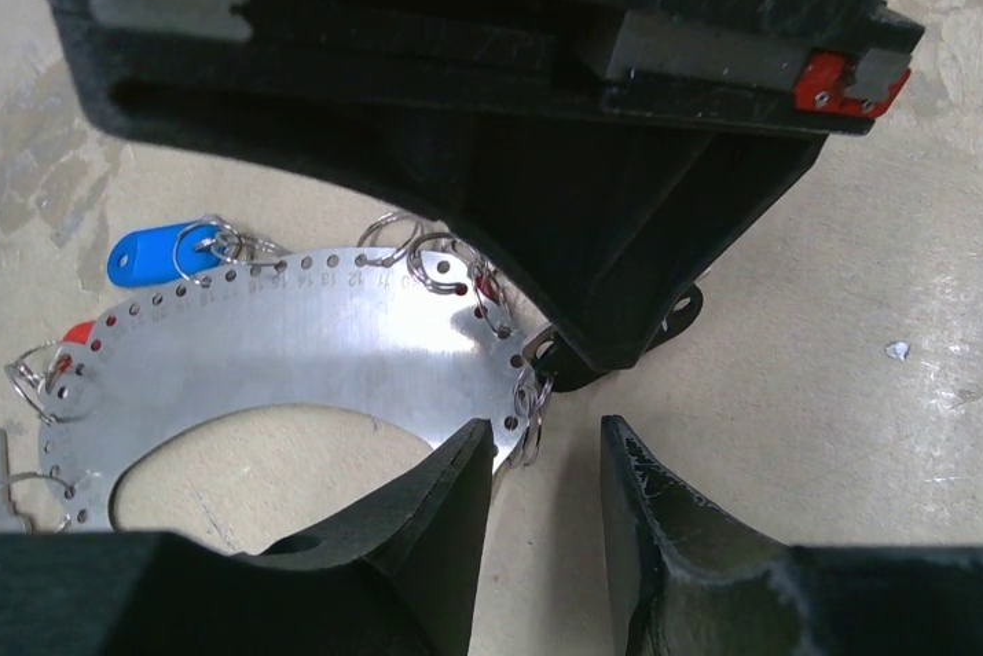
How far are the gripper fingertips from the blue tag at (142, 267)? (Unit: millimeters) Estimated at 160 millimeters.
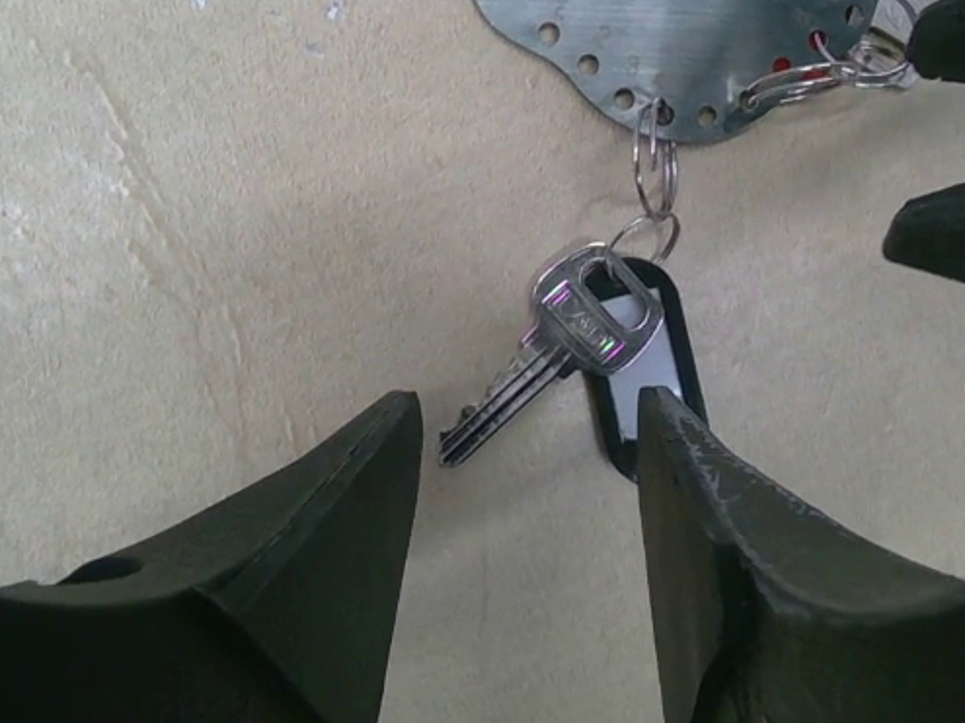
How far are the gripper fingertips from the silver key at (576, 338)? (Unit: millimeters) Estimated at 23 millimeters.
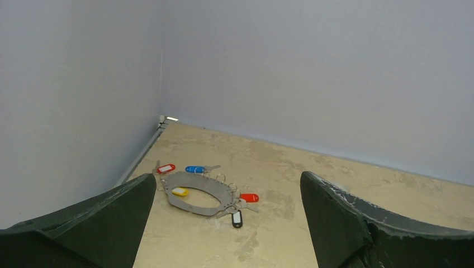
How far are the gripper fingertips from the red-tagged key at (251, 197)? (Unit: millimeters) Estimated at 430 millimeters.
